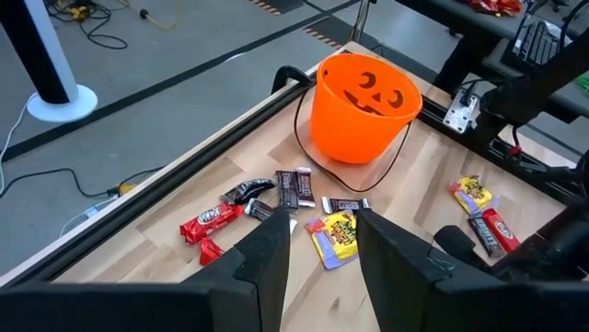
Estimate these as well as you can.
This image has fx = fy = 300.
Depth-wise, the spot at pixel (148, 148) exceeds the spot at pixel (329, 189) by 101.9 centimetres.
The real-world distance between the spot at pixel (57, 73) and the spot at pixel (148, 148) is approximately 52.6 centimetres.
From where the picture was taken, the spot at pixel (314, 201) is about 47.4 centimetres away.
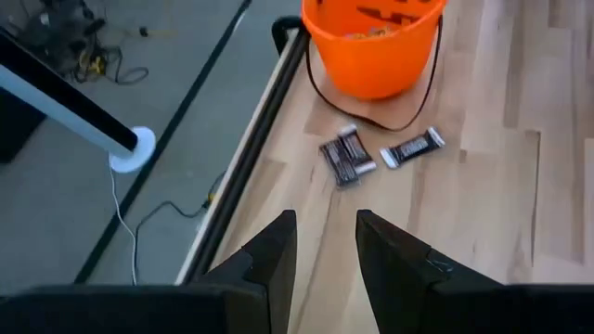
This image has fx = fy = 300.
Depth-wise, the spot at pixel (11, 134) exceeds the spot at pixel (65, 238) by 42.6 centimetres.
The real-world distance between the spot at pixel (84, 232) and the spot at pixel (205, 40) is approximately 140.4 centimetres.
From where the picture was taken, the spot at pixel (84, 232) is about 159.8 centimetres away.
